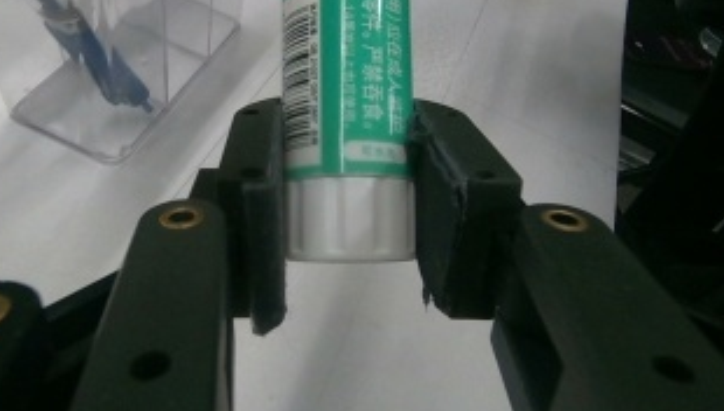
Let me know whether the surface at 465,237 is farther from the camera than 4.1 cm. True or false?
True.

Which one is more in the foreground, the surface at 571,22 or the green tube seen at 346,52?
The green tube seen at 346,52.

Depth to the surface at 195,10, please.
About 22 cm.

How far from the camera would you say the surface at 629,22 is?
About 87 cm.

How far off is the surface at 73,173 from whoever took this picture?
About 21 cm.

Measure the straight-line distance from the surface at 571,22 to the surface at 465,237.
About 37 cm.

